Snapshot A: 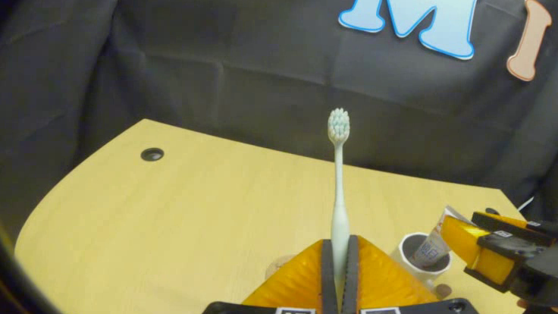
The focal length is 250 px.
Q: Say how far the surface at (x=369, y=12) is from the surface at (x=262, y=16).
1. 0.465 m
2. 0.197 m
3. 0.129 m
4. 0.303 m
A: 4.
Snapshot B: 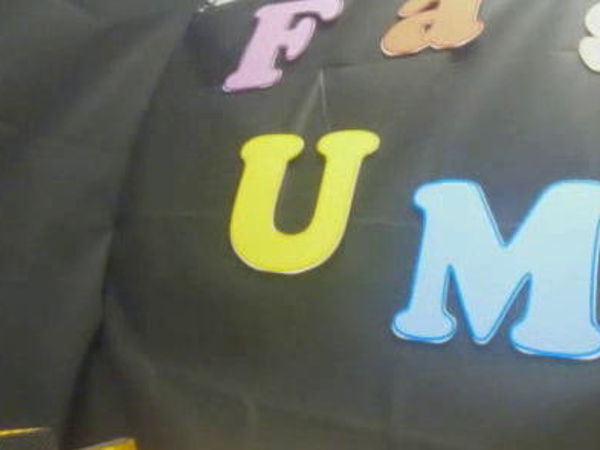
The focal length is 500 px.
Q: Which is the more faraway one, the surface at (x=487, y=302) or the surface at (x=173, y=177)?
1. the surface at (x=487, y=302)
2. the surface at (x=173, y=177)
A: 2.
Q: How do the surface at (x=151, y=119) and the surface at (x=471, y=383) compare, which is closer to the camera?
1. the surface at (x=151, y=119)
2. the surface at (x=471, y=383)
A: 2.
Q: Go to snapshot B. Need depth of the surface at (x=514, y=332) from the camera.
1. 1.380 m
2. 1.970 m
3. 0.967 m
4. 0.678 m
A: 4.
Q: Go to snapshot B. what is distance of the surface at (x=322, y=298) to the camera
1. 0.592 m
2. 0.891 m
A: 2.
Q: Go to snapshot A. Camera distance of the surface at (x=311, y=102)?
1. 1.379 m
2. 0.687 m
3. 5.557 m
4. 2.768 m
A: 2.
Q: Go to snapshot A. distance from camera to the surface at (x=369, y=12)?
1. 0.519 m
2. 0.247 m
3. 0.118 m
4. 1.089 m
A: 1.
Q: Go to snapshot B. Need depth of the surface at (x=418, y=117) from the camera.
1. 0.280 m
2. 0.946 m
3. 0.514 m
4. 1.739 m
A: 2.
